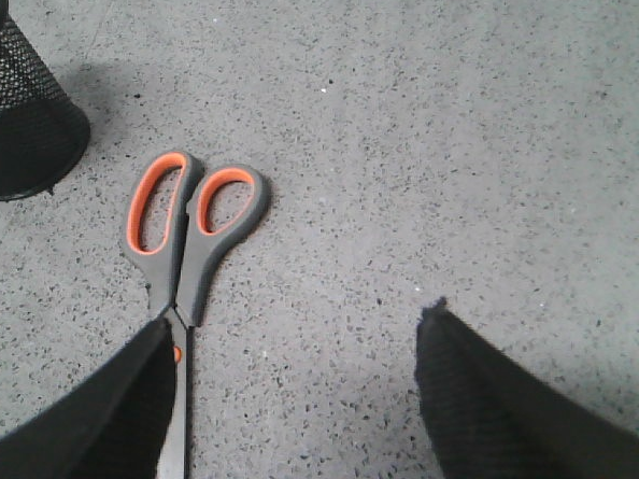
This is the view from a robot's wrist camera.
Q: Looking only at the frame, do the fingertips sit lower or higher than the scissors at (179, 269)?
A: lower
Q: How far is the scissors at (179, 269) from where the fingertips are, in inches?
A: 6.4
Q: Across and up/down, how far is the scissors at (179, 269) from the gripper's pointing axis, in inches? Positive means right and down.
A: -2.3, 2.0
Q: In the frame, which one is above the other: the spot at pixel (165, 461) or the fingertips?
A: the fingertips
